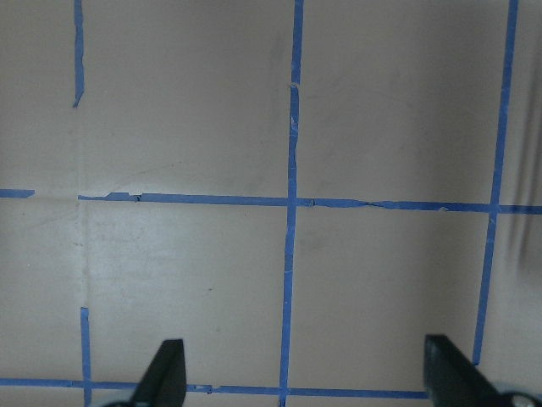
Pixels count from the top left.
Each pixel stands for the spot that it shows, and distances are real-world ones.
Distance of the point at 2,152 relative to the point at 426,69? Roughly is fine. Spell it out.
Nineteen inches.
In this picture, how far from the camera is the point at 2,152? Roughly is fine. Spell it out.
Eighteen inches.
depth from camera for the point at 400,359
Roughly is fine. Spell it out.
Nineteen inches.
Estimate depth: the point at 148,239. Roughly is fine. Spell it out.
Eighteen inches.
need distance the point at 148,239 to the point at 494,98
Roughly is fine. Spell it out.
Seventeen inches.
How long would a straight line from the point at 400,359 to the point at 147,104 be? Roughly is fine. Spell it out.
Seventeen inches.
